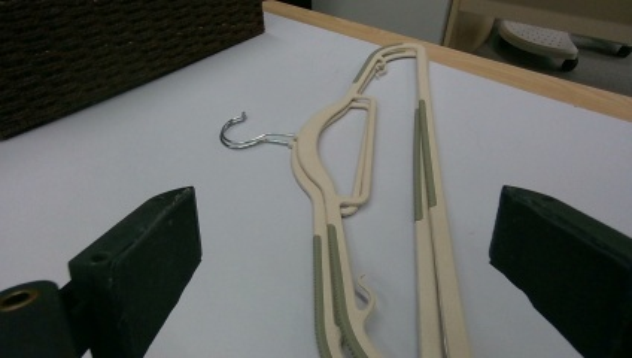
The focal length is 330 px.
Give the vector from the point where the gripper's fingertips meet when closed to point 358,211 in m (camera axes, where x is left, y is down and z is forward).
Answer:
(-0.025, 0.019, 0.145)

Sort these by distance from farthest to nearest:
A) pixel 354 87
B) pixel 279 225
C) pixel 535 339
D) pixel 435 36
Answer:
pixel 435 36 > pixel 354 87 > pixel 279 225 > pixel 535 339

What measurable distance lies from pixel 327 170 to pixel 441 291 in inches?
5.35

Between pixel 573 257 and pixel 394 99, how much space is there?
316mm

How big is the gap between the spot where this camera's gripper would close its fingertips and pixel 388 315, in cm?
12.2

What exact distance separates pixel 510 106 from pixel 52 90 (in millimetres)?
495

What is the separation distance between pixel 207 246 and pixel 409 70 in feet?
1.049

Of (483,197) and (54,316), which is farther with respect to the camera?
(483,197)

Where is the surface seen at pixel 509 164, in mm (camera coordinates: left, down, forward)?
(-171, -12, 284)

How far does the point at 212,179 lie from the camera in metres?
0.290

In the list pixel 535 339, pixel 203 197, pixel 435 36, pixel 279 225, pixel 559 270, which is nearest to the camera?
pixel 559 270

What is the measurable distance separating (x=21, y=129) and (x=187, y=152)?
0.199 meters

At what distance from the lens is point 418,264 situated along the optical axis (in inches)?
8.67

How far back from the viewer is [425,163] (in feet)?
0.923

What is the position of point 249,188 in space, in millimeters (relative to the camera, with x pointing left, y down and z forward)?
(57, 9, 280)

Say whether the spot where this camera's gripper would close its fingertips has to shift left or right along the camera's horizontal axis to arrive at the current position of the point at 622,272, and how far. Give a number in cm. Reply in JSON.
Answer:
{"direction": "right", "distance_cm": 4.9}

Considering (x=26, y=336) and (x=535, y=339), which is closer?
(x=26, y=336)

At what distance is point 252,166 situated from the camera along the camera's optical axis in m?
0.299

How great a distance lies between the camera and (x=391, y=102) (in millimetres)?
361

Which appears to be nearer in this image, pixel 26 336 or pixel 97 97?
pixel 26 336

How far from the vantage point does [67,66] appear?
0.350m

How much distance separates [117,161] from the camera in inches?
12.32

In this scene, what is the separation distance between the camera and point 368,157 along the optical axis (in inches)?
11.65

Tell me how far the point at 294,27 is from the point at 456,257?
0.445 m

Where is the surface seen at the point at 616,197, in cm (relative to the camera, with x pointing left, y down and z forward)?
(-23.6, 1.5, 25.2)

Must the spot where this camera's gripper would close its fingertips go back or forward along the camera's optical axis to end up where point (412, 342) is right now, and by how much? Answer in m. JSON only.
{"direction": "forward", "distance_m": 0.075}

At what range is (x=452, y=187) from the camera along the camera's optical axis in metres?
0.269
